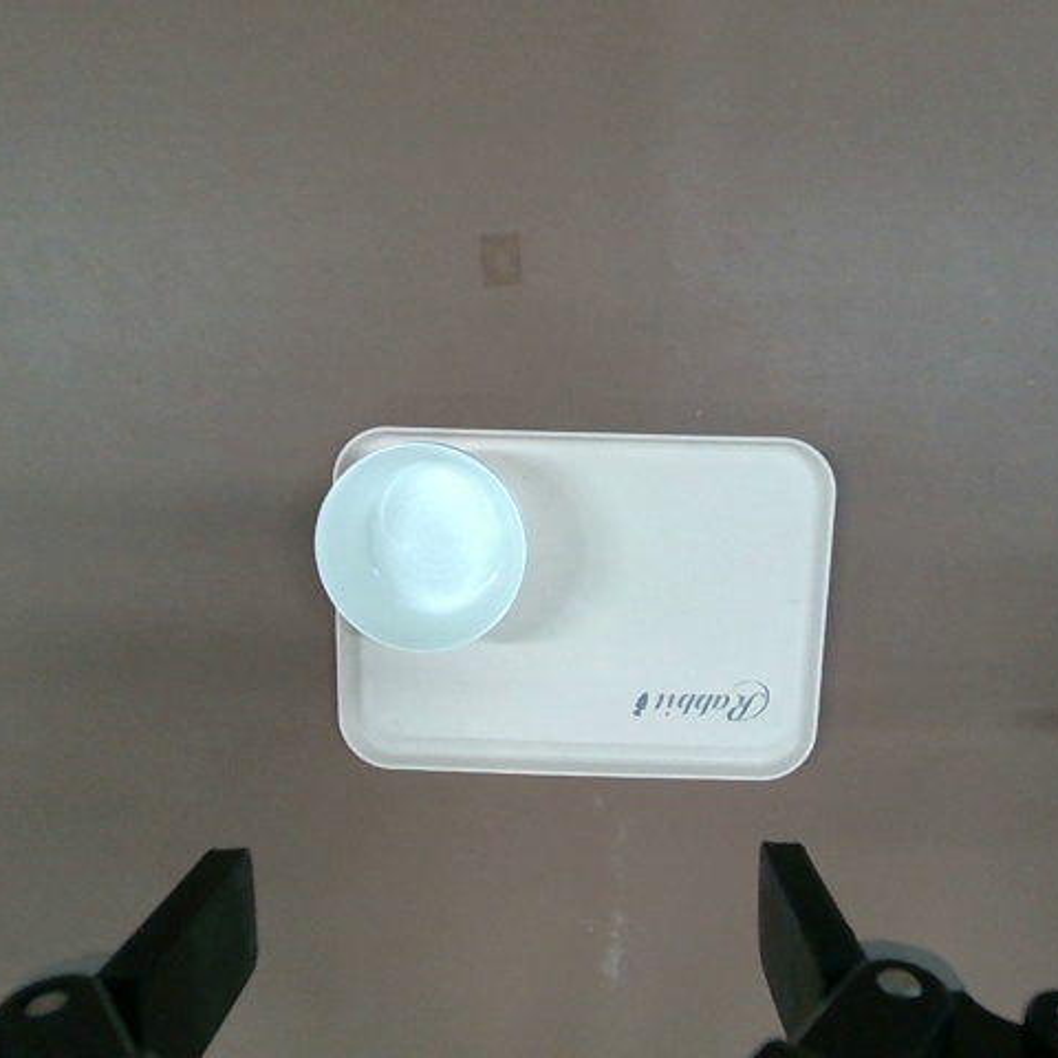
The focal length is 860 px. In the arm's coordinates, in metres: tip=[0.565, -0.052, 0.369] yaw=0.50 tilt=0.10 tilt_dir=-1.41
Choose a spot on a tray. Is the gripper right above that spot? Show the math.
Tray: at (691, 574)
Spot straight below the gripper: (568, 525)
Offset right in the picture ≈ 0.076 m
Offset up in the picture ≈ -0.032 m
Picture right, in the arm's axes = (cos(yaw), sin(yaw)) = (cos(0.50), sin(0.50)) = (0.878, 0.479)
Picture up, in the arm's axes = (-sin(yaw), cos(yaw)) = (-0.479, 0.878)
Move = offset right * picture right + offset up * picture up = 0.076 * (0.878, 0.479) + (-0.032) * (-0.479, 0.878) = (0.082, 0.008) m
Target = tip + move = (0.565, -0.052) + (0.082, 0.008) = (0.647, -0.044) m
Distance to move = sqrt(0.082^2 + 0.008^2) = 0.082 m
Lined up (within 0.02 m)? 0.082 >= 0.02, so no
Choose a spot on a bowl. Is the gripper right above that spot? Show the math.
Bowl: at (424, 549)
Spot straight below the gripper: (568, 525)
Offset right in the picture ≈ -0.089 m
Offset up in the picture ≈ -0.010 m
Picture right, in the arm's axes = (cos(yaw), sin(yaw)) = (cos(0.50), sin(0.50)) = (0.878, 0.479)
Picture up, in the arm's axes = (-sin(yaw), cos(yaw)) = (-0.479, 0.878)
Move = offset right * picture right + offset up * picture up = -0.089 * (0.878, 0.479) + (-0.010) * (-0.479, 0.878) = (-0.073, -0.051) m
Target = tip + move = (0.565, -0.052) + (-0.073, -0.051) = (0.492, -0.103) m
Distance to move = sqrt((-0.073)^2 + (-0.051)^2) = 0.089 m
Lined up (within 0.02 m)? 0.089 >= 0.02, so no
